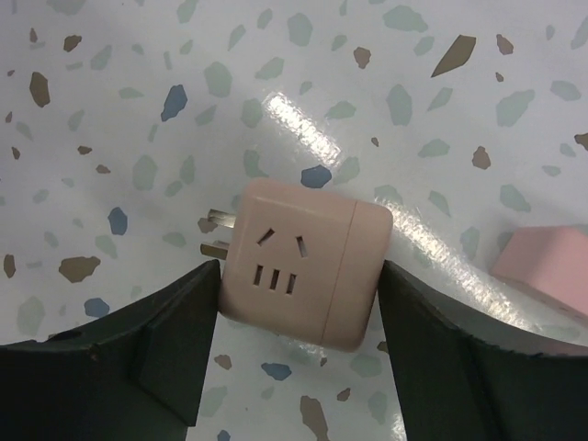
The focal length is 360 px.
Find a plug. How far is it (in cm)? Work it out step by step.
Position in the image: (305, 253)
Opposite edges: (272, 331), (309, 189)
Apparent size = sqrt((309 - 272)^2 + (331 - 189)^2) = 147 px
True size ≈ 5.5 cm
Depth = focal length * true size / apparent size = 360 * 5.5 / 147 = 13.5 cm
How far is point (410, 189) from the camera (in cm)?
18.1
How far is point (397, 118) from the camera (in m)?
0.181
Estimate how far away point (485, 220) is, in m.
0.176
